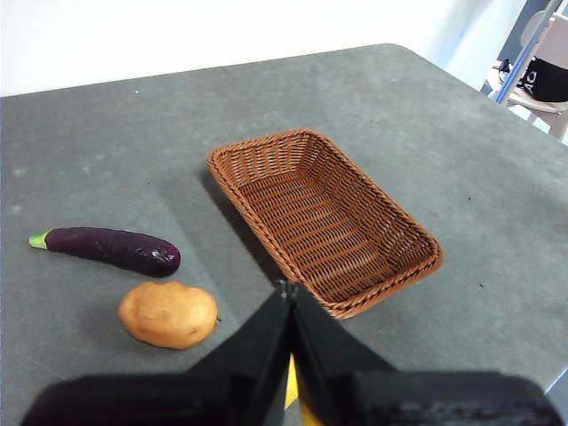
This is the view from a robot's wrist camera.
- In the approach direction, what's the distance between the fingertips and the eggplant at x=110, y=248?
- 0.291 m forward.
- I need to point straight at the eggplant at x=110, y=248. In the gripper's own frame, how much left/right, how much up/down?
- The gripper should go 0.200 m left and 0.122 m down.
